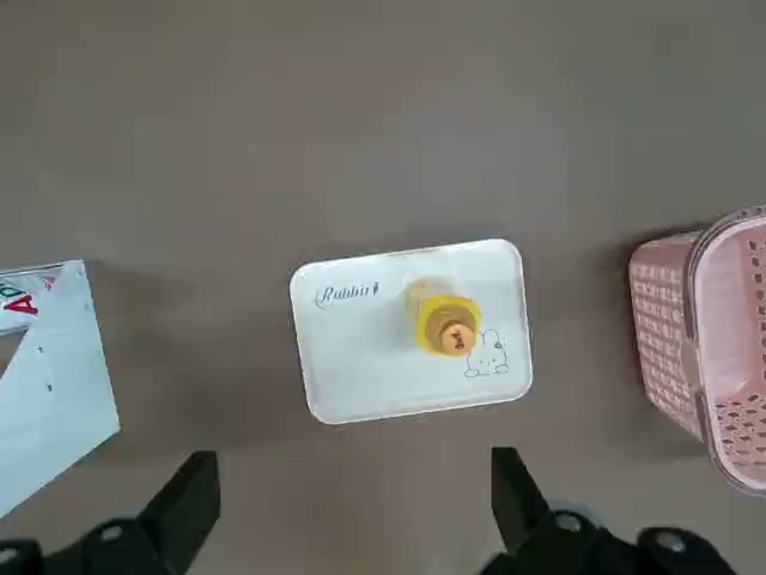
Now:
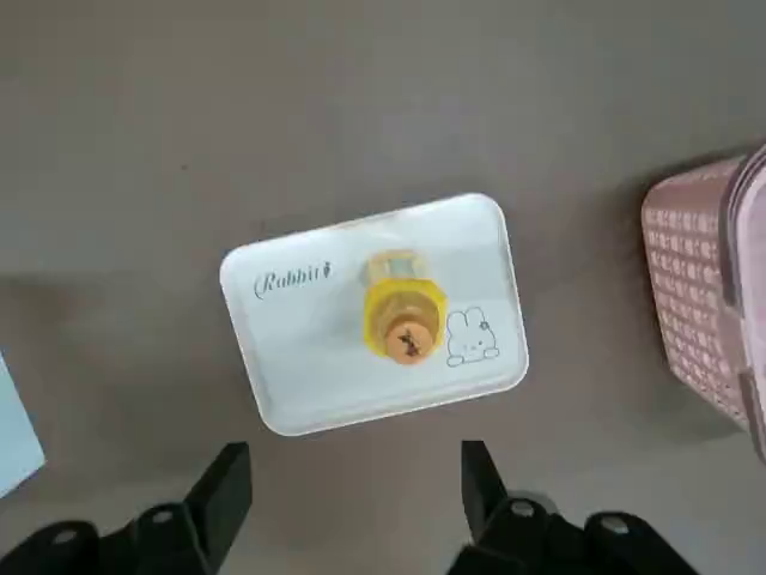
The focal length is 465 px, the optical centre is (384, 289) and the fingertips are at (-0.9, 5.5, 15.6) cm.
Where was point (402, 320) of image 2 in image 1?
[453, 323]
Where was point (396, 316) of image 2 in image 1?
[448, 321]
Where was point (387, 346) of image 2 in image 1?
[440, 341]
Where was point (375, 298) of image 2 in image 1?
[429, 307]
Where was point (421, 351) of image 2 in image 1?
[466, 347]
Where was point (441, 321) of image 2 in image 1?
[476, 332]
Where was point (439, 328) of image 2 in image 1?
[476, 337]
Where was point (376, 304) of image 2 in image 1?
[430, 311]
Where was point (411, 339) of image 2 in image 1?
[460, 336]
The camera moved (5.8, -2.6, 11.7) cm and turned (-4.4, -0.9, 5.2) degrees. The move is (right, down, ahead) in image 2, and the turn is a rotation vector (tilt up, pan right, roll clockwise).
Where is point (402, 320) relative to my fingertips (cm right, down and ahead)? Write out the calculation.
Match in image 1: (453, 323)
Lens distortion: small
With the camera's turn undone = (453, 323) rotated by (4.4, 0.9, -5.2) degrees = (462, 281)
Shift in x = 462 - 402 = 60 px
Pixels from centre = 462 - 384 = 78 px
Depth = (focal length * move right - pixels from centre * move ahead) / shift = (465 * 5.8 - 78 * 11.7) / 60 = (2697 - 912.6) / 60 = 1784.4 / 60 = 29.7 cm
Right of the camera = (x - centre x) * depth / focal length = (402 - 384) * 29.7 / 465 = 1.1 cm
Down from the camera = (y - centre y) * depth / focal length = (320 - 289) * 29.7 / 465 = 2.0 cm
Offset = (right, down, depth) - fingertips = (1.1, 2.0, 29.7) - (-0.9, 5.5, 15.6) = (2.0, -3.5, 14.1) cm
Would the fingertips close on that exact spot? no
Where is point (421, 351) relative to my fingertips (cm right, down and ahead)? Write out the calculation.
Match in image 1: (466, 347)
Lens distortion: small
With the camera's turn undone = (466, 347) rotated by (4.4, 0.9, -5.2) degrees = (476, 303)
Shift in x = 476 - 421 = 55 px
Pixels from centre = 476 - 384 = 92 px
Depth = (focal length * move right - pixels from centre * move ahead) / shift = (465 * 5.8 - 92 * 11.7) / 55 = (2697 - 1076.4) / 55 = 1620.6 / 55 = 29.5 cm
Right of the camera = (x - centre x) * depth / focal length = (421 - 384) * 29.5 / 465 = 2.3 cm
Down from the camera = (y - centre y) * depth / focal length = (351 - 289) * 29.5 / 465 = 3.9 cm
Offset = (right, down, depth) - fingertips = (2.3, 3.9, 29.5) - (-0.9, 5.5, 15.6) = (3.2, -1.6, 13.9) cm
Would the fingertips close on that exact spot? no
